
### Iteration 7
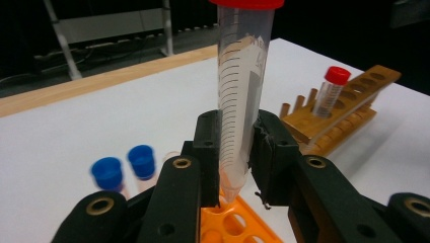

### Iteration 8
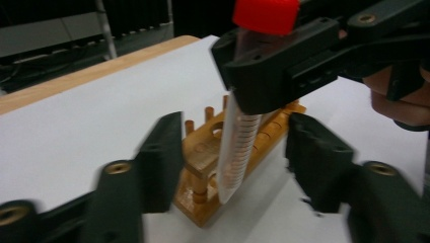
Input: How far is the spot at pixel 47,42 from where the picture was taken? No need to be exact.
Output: Roughly 1.44 m.
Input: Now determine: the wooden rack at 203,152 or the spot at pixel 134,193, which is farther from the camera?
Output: That's the wooden rack at 203,152.
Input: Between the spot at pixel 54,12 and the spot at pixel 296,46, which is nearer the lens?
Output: Should be the spot at pixel 296,46.
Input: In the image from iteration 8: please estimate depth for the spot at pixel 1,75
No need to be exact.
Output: 1.55 m, roughly.
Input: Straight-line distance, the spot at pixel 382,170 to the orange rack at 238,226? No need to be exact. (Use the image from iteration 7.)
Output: Roughly 0.23 m.
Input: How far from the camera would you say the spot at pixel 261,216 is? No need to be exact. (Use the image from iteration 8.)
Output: Roughly 0.22 m.
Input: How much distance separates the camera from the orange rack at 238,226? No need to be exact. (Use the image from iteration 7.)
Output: Looks like 0.18 m.
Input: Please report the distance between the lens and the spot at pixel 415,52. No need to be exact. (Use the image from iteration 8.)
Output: I'd estimate 0.07 m.
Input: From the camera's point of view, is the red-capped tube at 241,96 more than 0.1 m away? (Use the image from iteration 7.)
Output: no
